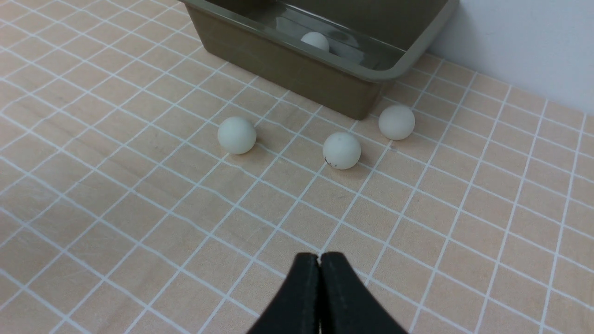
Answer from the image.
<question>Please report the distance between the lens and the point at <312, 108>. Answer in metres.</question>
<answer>approximately 0.507 metres</answer>
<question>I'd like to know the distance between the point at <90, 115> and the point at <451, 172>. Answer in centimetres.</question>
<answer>approximately 40.4 centimetres</answer>
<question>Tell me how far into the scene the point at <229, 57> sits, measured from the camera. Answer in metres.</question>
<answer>approximately 0.540 metres</answer>
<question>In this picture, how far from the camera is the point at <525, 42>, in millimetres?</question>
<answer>approximately 532 millimetres</answer>
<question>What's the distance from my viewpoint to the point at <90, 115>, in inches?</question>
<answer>approximately 18.6 inches</answer>
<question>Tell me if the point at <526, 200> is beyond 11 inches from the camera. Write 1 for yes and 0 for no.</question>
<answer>1</answer>
